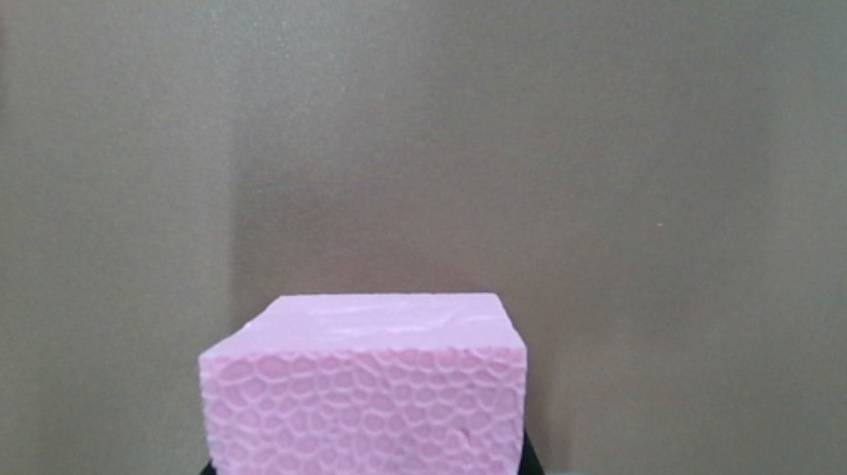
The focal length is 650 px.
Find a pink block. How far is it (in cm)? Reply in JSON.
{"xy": [365, 412], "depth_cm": 11.7}
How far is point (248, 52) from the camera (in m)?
0.18
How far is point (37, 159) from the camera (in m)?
0.18
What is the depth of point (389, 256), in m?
0.18
